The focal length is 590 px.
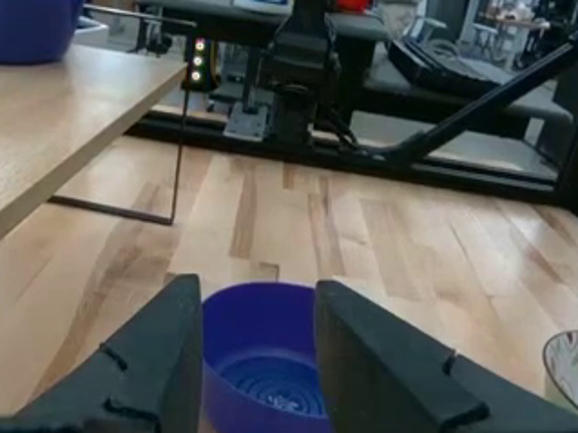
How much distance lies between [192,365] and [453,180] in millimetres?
741

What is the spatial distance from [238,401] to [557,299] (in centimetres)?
37.1

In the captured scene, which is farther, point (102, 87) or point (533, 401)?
point (102, 87)

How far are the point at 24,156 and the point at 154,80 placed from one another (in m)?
0.184

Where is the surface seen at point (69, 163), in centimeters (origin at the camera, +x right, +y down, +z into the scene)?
(-9.6, -2.3, 24.7)

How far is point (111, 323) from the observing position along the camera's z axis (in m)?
0.377

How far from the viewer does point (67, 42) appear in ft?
1.347

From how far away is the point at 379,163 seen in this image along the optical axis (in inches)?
30.74

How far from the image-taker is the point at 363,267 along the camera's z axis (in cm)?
53.1

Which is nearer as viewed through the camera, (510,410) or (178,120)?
(510,410)

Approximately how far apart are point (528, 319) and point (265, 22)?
64.1 centimetres

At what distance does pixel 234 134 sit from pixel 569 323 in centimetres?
43.6

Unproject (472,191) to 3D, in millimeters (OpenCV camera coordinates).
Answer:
(232, -33, 793)

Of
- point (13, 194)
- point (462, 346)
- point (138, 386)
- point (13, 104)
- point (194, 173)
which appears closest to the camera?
point (138, 386)

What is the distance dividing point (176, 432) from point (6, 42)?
374 millimetres

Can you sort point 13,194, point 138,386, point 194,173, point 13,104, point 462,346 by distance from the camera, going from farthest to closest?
point 194,173 → point 462,346 → point 13,104 → point 13,194 → point 138,386

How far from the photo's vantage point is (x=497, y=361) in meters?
0.432

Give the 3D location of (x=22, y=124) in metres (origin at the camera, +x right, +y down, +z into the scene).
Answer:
(-0.131, -0.046, 0.273)

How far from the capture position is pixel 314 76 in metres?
0.714

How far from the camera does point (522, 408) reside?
2.62 inches

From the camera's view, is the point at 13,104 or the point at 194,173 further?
the point at 194,173

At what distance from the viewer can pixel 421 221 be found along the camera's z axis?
2.162 feet

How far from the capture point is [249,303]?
1.191ft
